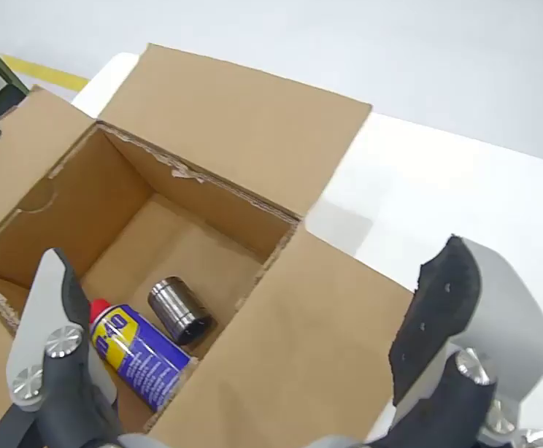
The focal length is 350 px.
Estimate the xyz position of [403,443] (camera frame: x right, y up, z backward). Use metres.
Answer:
(0.024, -0.041, -0.063)

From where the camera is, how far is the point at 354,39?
160.8cm

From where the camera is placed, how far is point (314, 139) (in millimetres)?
322

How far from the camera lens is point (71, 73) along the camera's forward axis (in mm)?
1915

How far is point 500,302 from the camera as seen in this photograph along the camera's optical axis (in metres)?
0.076

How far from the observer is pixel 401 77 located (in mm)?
1444

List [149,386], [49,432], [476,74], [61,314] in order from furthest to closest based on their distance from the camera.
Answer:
1. [476,74]
2. [149,386]
3. [61,314]
4. [49,432]

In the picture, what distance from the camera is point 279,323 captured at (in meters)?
0.263

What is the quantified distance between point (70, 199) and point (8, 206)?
7.0 centimetres

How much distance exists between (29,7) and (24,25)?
26.3cm

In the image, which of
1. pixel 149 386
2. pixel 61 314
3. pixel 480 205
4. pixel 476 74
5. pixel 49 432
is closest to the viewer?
pixel 49 432

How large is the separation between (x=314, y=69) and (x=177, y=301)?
1.429 m

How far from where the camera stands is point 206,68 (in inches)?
15.77

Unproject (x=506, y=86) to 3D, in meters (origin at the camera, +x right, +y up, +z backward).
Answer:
(0.885, 0.519, -1.327)

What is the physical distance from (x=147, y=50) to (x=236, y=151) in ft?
0.745

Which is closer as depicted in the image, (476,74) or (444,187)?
(444,187)

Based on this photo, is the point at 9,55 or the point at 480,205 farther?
the point at 9,55

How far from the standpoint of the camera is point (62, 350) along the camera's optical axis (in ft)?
0.256

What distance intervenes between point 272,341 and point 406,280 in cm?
22.6

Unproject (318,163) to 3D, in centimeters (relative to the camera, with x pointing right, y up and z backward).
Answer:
(3.9, 5.2, -31.1)

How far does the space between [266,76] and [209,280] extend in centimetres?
26.0

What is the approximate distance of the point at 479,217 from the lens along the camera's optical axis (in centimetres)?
43.3

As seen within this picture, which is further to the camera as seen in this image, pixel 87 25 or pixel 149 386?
pixel 87 25
